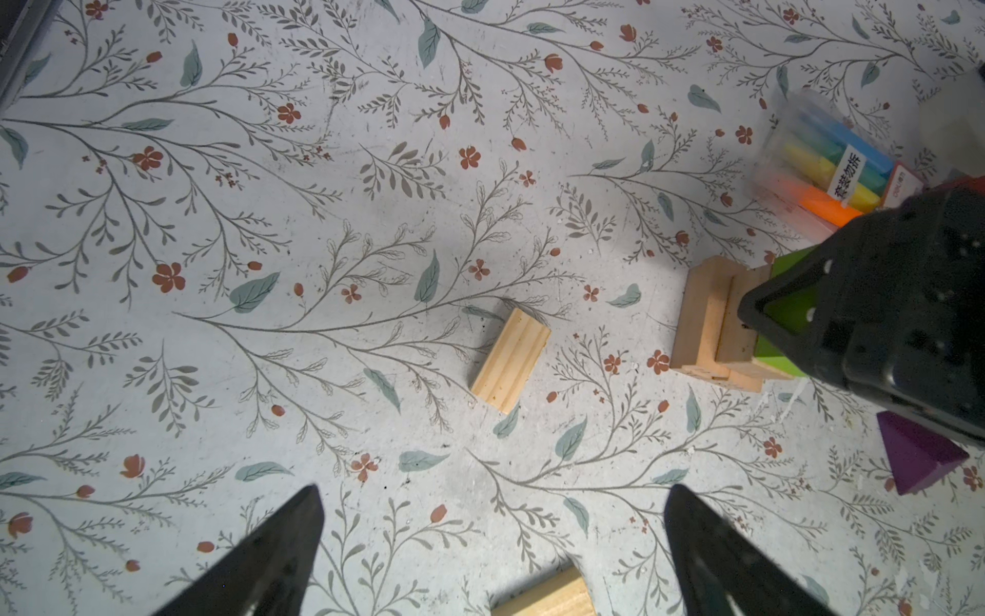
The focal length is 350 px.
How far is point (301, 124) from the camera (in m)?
0.242
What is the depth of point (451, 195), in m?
0.250
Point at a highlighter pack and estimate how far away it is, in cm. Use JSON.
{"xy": [826, 176], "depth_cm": 27.6}
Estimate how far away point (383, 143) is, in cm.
24.9
